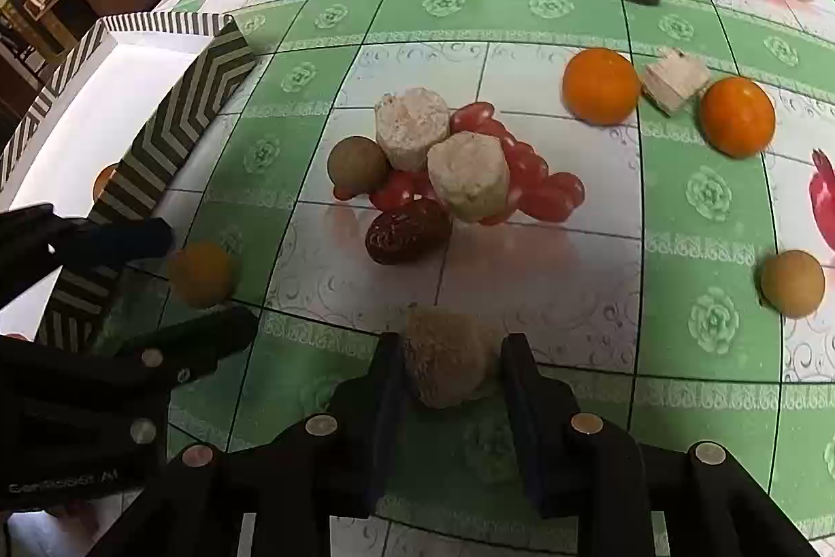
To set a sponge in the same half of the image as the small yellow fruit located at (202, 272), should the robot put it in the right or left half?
left
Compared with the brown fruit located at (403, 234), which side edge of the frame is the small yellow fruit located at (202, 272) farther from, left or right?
right
